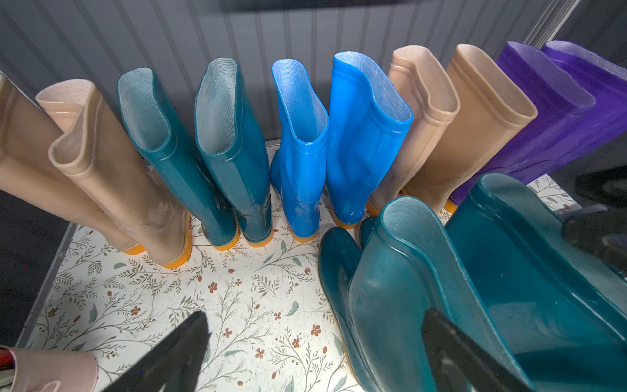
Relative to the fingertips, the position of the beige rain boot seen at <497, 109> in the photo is higher.
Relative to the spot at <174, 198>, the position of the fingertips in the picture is lower.
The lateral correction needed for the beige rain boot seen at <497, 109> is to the right.
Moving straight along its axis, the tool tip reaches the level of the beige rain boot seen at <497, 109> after 0.221 m.
